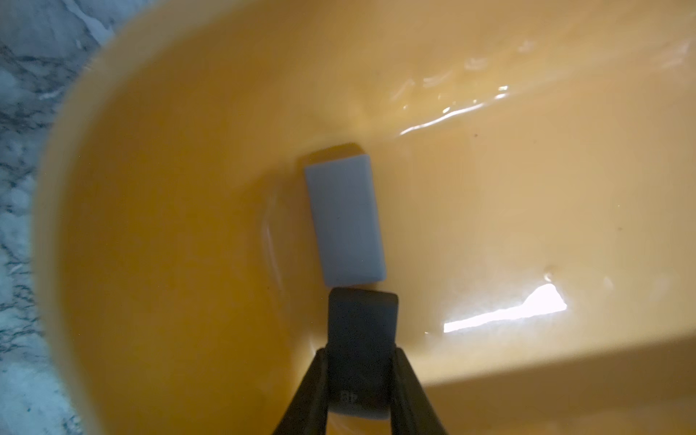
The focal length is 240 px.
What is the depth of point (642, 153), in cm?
8.2
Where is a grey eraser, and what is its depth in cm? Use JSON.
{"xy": [344, 220], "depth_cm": 8.9}
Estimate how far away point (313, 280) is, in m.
0.10
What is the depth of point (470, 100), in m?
0.08
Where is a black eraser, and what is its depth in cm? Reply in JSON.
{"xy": [361, 332], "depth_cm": 8.1}
